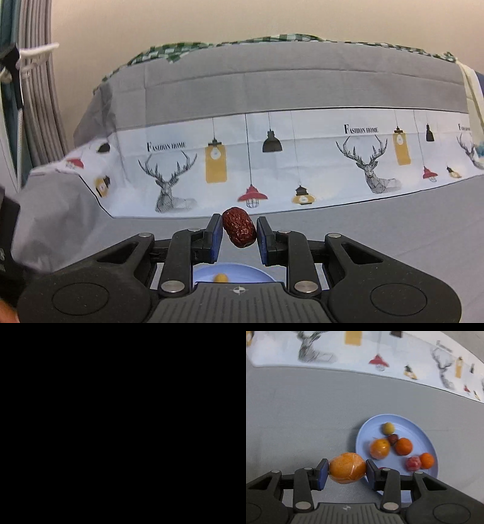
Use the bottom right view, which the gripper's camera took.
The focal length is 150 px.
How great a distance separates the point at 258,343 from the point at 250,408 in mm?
262

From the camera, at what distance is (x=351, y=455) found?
142 millimetres

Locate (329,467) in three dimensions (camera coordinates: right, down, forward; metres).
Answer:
(-0.034, 0.039, 0.137)

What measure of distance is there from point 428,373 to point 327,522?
70.0cm

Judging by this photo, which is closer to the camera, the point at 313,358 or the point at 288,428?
the point at 288,428

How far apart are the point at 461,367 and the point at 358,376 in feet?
2.224

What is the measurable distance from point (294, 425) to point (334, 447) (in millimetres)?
90

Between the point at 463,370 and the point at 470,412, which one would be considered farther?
the point at 463,370

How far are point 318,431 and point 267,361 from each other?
0.289 metres

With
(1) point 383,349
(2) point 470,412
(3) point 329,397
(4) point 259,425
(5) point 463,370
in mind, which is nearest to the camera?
(4) point 259,425

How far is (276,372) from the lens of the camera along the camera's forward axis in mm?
334

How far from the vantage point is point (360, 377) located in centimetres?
43.7

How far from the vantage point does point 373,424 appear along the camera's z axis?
1.063ft

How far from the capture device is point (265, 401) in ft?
0.898

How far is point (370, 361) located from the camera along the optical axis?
49.1 cm

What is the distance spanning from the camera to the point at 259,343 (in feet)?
1.103

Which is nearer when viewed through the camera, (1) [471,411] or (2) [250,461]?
(2) [250,461]

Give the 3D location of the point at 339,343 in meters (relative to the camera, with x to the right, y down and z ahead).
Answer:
(-0.080, -0.288, 0.450)

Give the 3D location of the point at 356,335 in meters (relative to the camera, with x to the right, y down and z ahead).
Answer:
(-0.021, -0.329, 0.461)

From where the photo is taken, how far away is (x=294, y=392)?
317mm

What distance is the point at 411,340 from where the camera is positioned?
20.83 inches

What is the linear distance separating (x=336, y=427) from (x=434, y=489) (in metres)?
0.249

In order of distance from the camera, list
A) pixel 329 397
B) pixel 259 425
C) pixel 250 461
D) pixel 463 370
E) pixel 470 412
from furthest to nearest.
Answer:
pixel 463 370, pixel 470 412, pixel 329 397, pixel 259 425, pixel 250 461
